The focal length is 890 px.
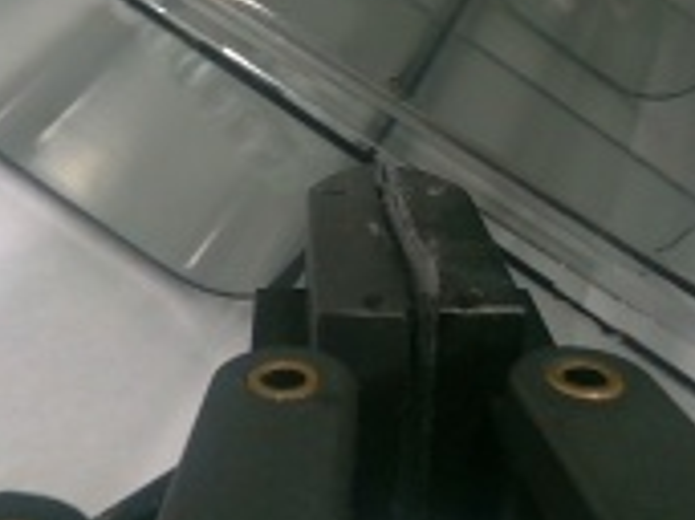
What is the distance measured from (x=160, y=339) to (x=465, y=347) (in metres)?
0.066

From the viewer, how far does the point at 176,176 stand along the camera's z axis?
12.8cm

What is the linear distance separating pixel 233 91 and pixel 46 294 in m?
0.043

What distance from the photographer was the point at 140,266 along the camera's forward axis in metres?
0.136

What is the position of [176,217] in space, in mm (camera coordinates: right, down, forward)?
(-26, -7, 134)

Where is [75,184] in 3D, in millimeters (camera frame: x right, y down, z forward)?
(-42, -12, 134)

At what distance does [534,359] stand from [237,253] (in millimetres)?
69

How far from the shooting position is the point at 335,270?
0.085m

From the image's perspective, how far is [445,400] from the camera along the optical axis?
0.260ft

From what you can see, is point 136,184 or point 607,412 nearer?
point 607,412

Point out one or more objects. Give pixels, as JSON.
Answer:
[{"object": "box", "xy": [404, 2]}]

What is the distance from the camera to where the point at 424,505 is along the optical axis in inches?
3.27

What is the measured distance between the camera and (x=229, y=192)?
127 millimetres

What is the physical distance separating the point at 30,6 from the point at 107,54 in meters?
0.012

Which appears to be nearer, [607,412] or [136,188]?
[607,412]

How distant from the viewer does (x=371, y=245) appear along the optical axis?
3.52 inches

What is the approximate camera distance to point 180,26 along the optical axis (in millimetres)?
105
